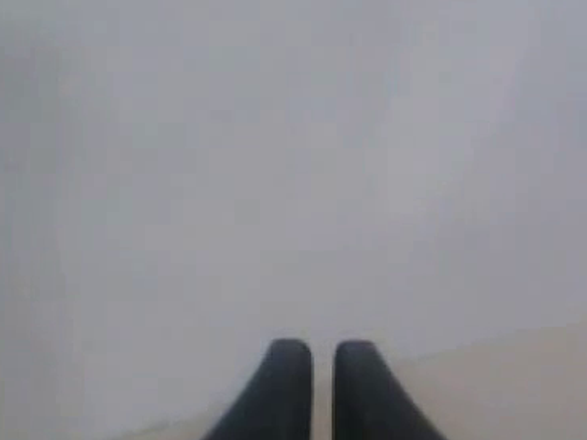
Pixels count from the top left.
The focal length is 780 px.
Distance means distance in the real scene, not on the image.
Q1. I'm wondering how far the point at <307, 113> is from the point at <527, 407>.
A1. 16.8 in

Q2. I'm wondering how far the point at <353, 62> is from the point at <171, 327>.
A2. 11.8 in

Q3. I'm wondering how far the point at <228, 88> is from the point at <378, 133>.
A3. 6.9 in

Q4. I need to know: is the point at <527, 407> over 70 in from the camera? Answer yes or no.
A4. no

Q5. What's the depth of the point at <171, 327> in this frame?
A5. 28.9 in

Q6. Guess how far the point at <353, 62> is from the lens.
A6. 28.9 in

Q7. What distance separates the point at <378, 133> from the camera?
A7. 30.7 in

